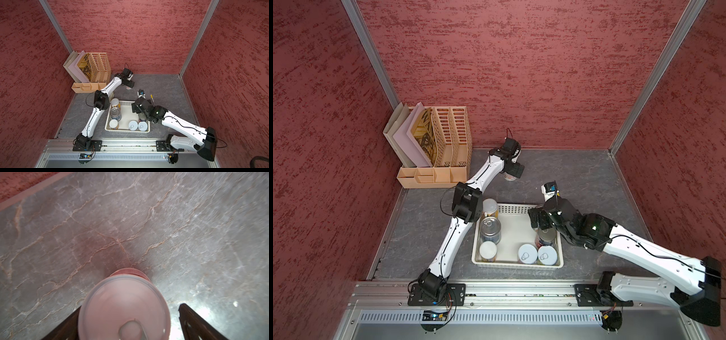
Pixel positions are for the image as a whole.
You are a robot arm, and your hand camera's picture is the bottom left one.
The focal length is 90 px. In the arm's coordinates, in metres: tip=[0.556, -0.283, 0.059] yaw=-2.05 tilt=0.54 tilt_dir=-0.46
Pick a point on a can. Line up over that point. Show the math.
Can: at (123, 307)
Going straight down, the gripper lands at: (133, 308)
Gap right in the picture ≈ -0.008 m
Gap up in the picture ≈ 0.009 m
Picture right, in the arm's axes = (cos(yaw), sin(yaw)) = (cos(-2.05), sin(-2.05)) = (-0.461, -0.887)
Picture up, in the arm's axes = (-sin(yaw), cos(yaw)) = (0.887, -0.461)
Move = gap right × picture right + gap up × picture up = -0.008 × (-0.461, -0.887) + 0.009 × (0.887, -0.461) = (0.012, 0.003) m
New position = tip + move = (0.556, -0.283) + (0.012, 0.003) = (0.568, -0.280) m
Distance to move = √(0.012² + 0.003²) = 0.012 m
Lined up to begin with (within 0.02 m)? 0.012 < 0.02, so yes
